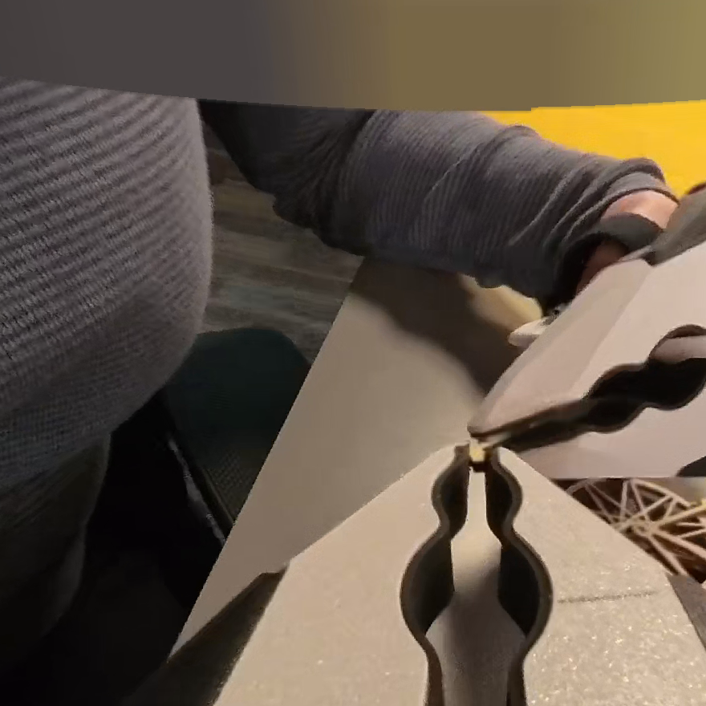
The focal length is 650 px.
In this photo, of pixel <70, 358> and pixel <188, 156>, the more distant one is pixel <188, 156>.
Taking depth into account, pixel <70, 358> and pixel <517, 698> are 188 mm apart.
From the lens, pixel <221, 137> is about 417 mm away.
